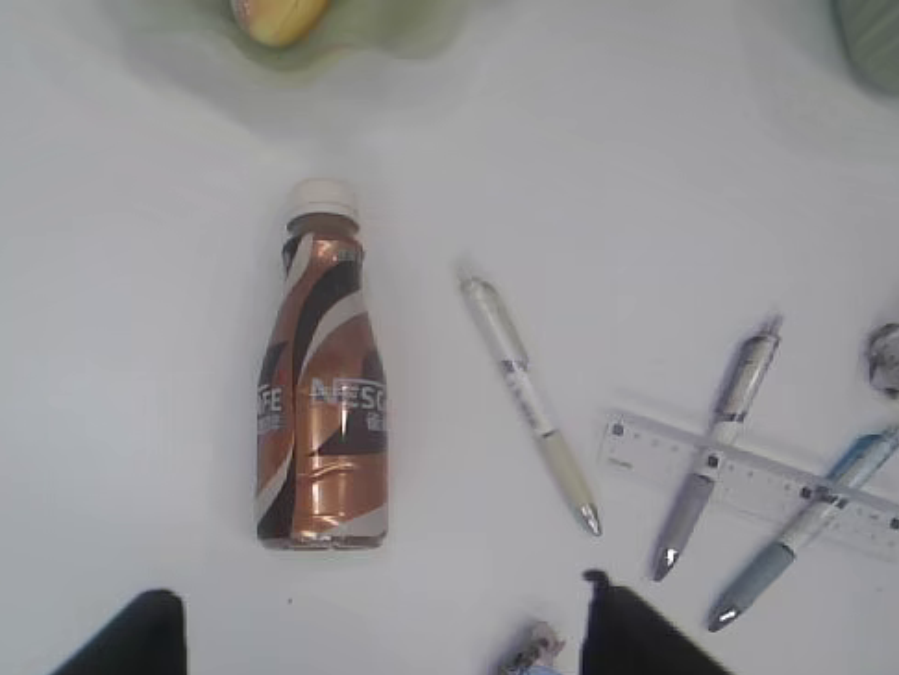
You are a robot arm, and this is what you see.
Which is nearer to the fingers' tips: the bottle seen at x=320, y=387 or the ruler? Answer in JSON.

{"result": "bottle"}

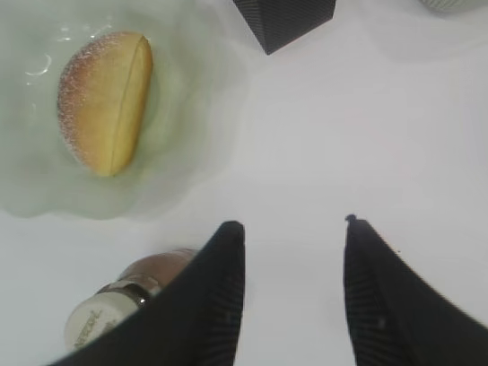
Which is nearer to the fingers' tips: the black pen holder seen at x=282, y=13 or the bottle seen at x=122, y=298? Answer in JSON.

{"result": "bottle"}

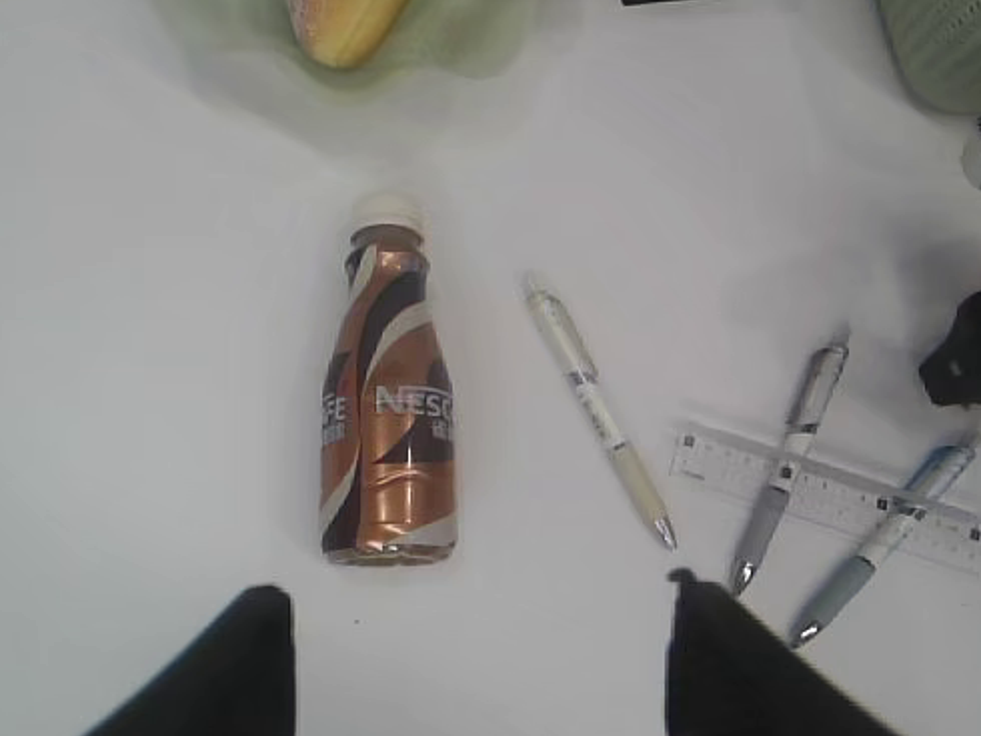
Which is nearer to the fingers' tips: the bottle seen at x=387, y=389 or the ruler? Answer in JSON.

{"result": "bottle"}

